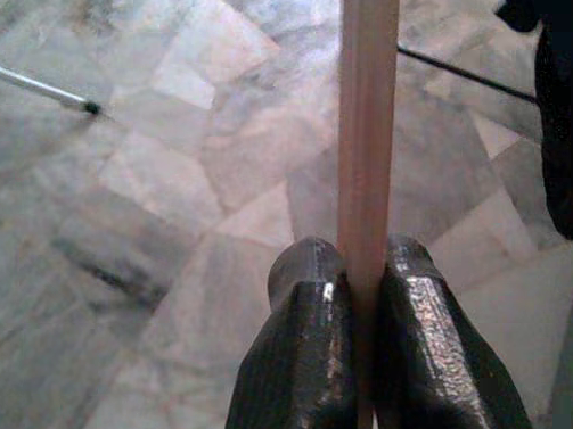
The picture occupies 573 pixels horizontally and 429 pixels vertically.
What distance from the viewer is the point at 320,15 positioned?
1229mm

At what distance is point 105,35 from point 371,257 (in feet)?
4.250

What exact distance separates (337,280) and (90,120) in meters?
1.098

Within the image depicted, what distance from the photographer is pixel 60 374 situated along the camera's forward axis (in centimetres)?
79.0

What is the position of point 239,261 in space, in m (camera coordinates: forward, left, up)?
(0.880, 0.087, -0.088)

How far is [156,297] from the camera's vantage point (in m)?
0.851

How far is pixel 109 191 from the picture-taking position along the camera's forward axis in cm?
96.2

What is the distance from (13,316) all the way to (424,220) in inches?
30.74

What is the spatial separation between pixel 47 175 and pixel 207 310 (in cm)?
45.6

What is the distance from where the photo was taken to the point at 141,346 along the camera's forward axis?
808mm

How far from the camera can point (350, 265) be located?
3.04 inches

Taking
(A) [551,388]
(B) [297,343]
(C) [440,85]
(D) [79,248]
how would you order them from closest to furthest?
(B) [297,343], (A) [551,388], (D) [79,248], (C) [440,85]

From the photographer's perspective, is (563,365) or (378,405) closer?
(378,405)

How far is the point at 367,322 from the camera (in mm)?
77

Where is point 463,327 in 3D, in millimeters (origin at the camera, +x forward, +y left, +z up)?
(64, -25, -16)

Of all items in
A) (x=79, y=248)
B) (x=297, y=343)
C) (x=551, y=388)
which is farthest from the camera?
(x=79, y=248)

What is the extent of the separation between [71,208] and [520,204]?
907 millimetres

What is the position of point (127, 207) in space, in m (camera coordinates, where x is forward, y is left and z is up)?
(0.943, 0.316, 0.013)

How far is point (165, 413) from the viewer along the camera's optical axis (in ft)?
2.471

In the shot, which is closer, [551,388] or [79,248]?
[551,388]

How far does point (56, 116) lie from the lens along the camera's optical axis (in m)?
1.063

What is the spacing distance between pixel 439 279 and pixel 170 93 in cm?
109.9

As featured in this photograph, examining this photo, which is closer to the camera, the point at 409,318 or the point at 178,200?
the point at 409,318
